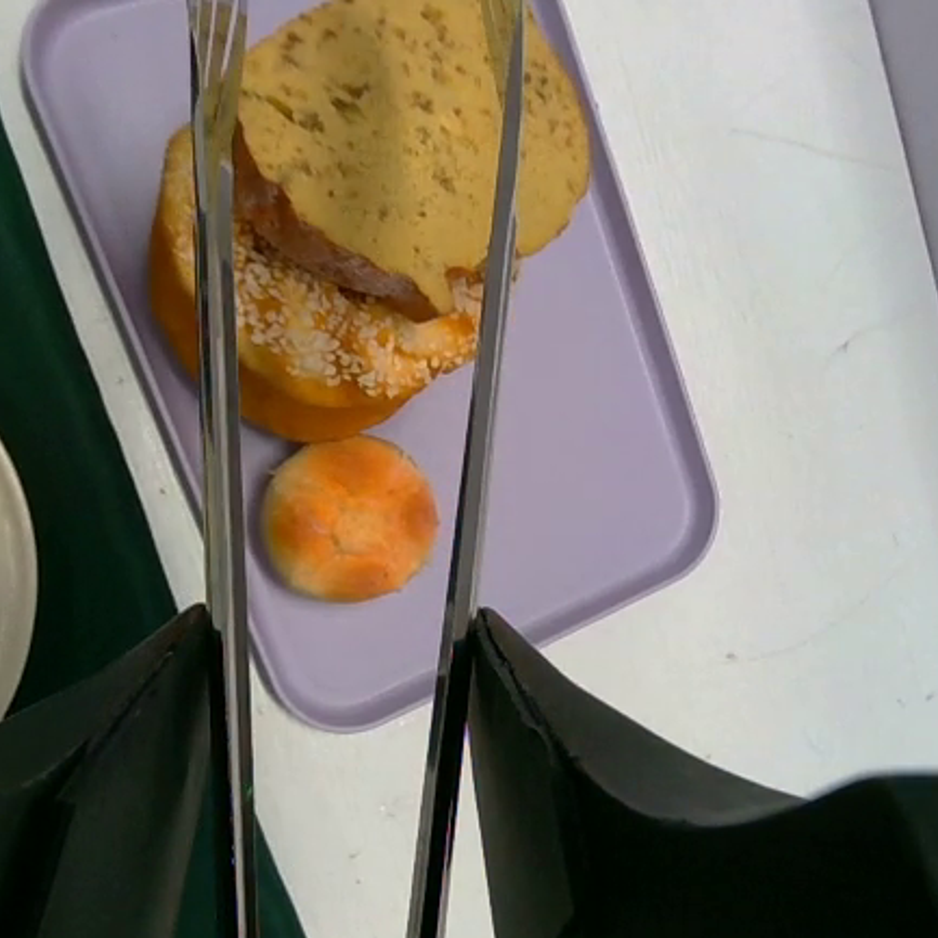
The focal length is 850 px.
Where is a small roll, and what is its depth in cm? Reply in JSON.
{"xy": [349, 516], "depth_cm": 31.6}
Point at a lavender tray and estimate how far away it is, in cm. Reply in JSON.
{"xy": [616, 434], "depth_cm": 38.8}
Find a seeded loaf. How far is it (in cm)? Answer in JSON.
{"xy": [313, 326], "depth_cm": 24.7}
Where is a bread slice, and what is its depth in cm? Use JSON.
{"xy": [378, 120], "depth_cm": 23.4}
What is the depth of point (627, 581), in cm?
39.3
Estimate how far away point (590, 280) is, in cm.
38.1
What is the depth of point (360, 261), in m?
0.228
